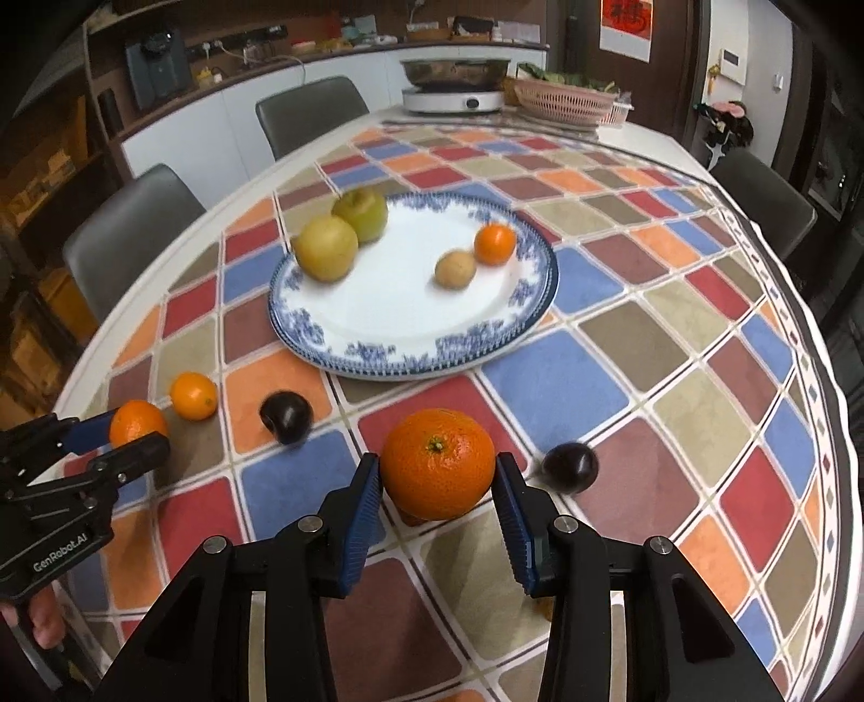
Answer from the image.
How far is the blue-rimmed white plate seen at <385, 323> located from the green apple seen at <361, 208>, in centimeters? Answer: 10.5
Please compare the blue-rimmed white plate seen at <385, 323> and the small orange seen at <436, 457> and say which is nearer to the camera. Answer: small orange
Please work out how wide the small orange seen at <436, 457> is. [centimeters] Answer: 4.1
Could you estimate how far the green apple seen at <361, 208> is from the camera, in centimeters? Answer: 23.7
